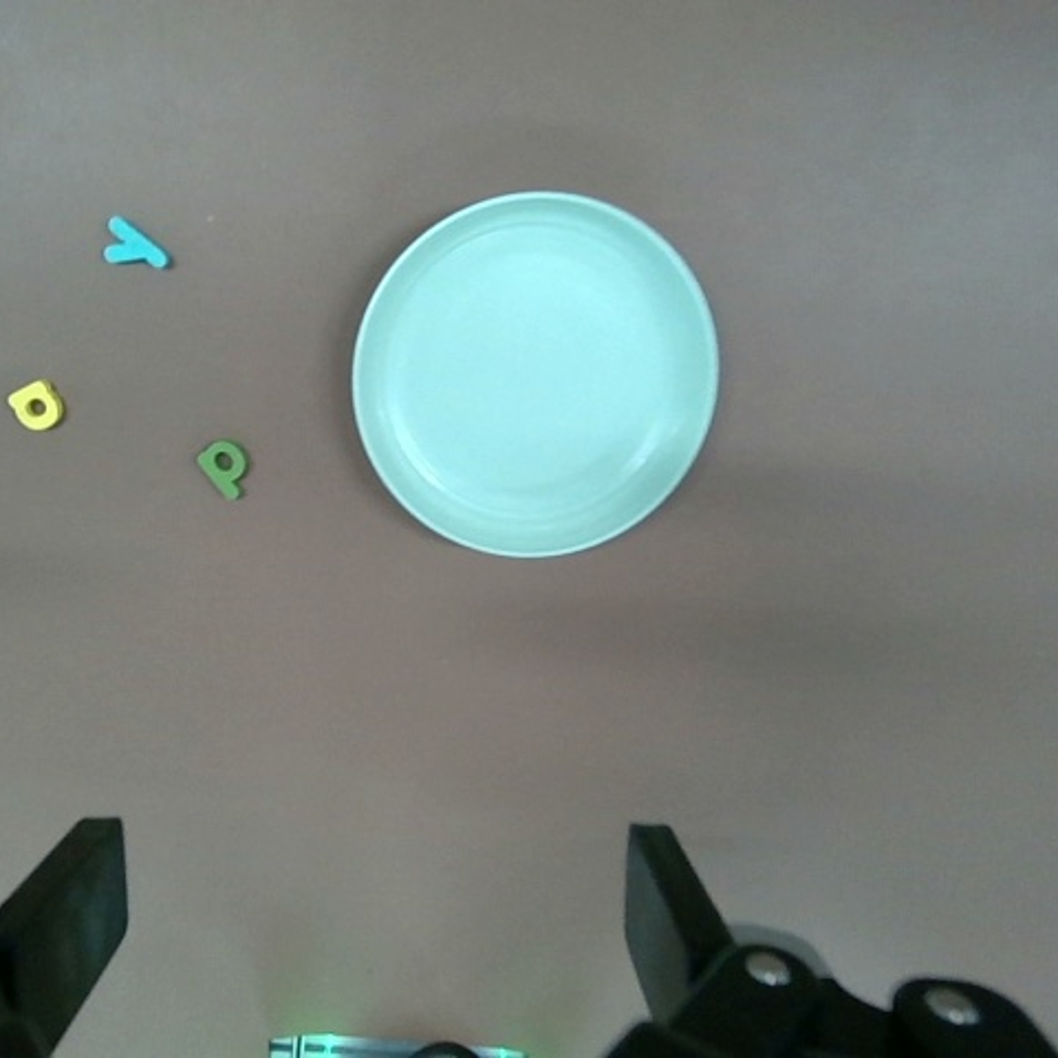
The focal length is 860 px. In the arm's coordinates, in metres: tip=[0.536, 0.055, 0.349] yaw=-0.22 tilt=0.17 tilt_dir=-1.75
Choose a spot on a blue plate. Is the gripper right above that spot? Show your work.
Blue plate: at (534, 380)
Where the gripper would land: (409, 468)
Gap right in the picture ≈ 0.072 m
Gap up in the picture ≈ 0.049 m
Picture right, in the arm's axes = (cos(yaw), sin(yaw)) = (cos(-0.22), sin(-0.22)) = (0.976, -0.218)
Picture up, in the arm's axes = (-sin(yaw), cos(yaw)) = (0.218, 0.976)
Move = gap right × picture right + gap up × picture up = 0.072 × (0.976, -0.218) + 0.049 × (0.218, 0.976) = (0.081, 0.032) m
Target = tip + move = (0.536, 0.055) + (0.081, 0.032) = (0.617, 0.087) m
Distance to move = √(0.081² + 0.032²) = 0.087 m
Lined up (within 0.02 m)? 0.087 ≥ 0.02, so no
